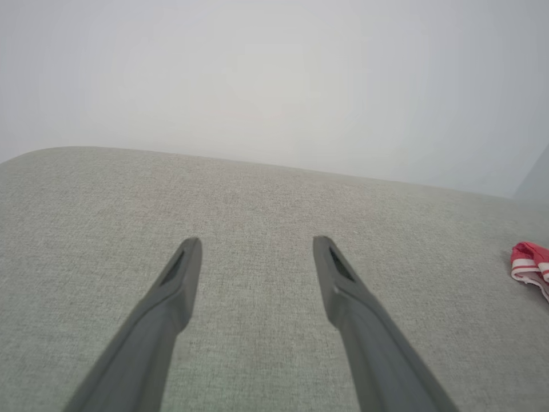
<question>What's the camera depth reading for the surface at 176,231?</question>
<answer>About 26.1cm.</answer>
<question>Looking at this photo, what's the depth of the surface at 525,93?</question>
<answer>About 55.3cm.</answer>
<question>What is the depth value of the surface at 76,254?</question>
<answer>About 22.5cm.</answer>
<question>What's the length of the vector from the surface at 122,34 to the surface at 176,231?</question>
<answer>About 41.7cm.</answer>
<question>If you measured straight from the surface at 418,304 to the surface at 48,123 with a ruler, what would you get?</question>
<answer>About 70.4cm.</answer>
